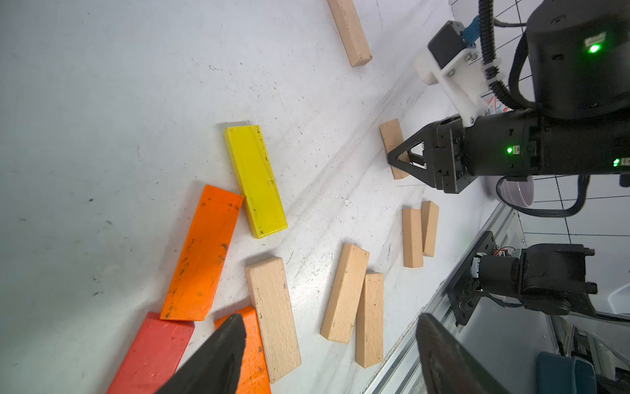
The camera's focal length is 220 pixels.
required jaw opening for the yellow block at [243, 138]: 3.0 cm
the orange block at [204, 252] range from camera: 16.0 cm
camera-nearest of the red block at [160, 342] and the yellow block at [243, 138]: The red block
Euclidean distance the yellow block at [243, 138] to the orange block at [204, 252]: 8.9 cm
